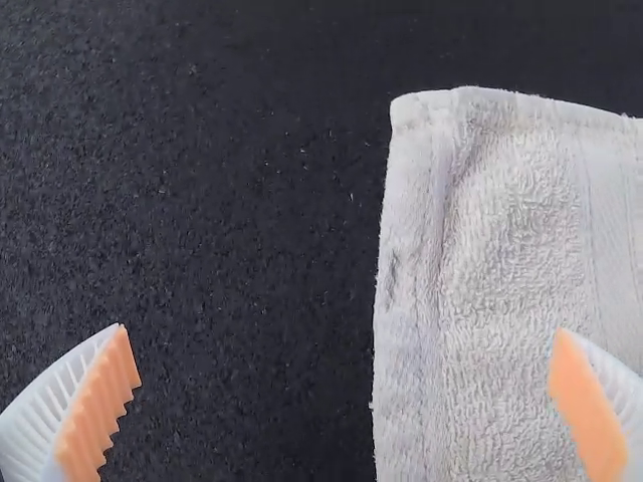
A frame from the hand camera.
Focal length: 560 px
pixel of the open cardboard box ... not in the image
